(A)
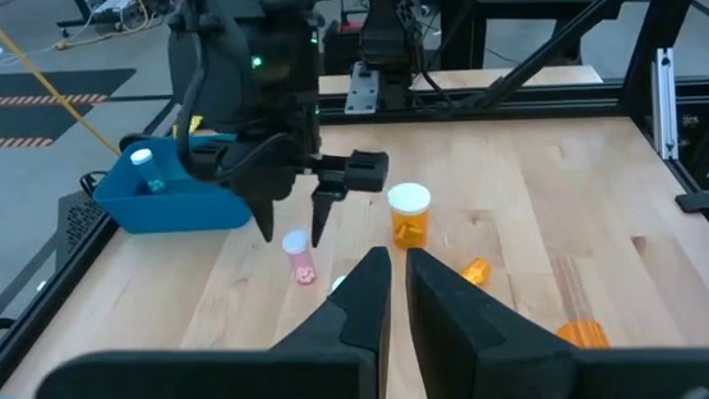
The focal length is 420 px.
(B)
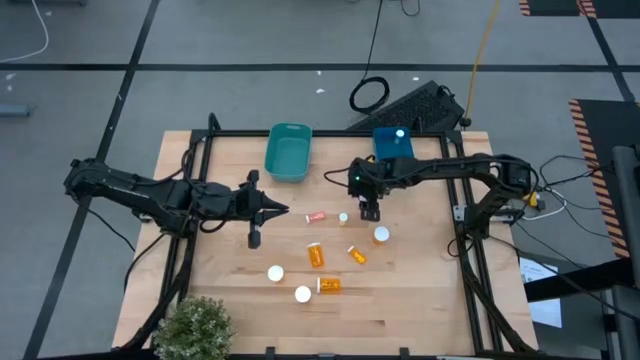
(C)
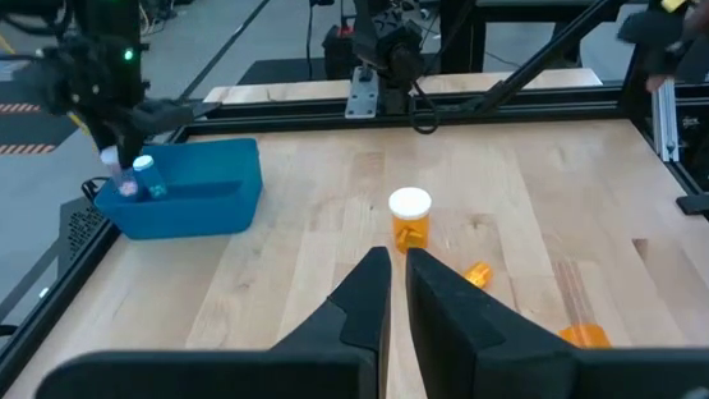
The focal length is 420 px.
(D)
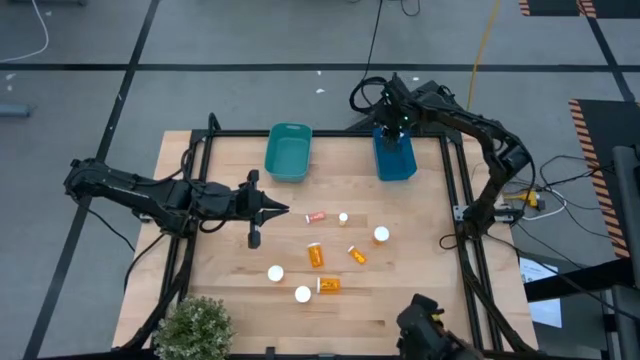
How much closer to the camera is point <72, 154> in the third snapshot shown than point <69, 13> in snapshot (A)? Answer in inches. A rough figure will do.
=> 69 inches
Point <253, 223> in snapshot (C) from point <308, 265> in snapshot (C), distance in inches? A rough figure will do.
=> 4 inches
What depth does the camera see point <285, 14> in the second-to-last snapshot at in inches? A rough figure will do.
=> 148 inches
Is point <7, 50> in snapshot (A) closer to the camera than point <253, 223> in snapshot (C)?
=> no
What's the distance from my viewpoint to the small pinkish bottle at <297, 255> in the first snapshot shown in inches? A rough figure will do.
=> 16 inches
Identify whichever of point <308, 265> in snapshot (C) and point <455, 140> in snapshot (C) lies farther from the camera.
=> point <455, 140> in snapshot (C)
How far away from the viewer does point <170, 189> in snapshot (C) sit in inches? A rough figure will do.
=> 24 inches
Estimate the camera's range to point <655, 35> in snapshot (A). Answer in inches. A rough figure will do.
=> 21 inches
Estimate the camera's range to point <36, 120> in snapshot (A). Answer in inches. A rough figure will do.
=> 103 inches
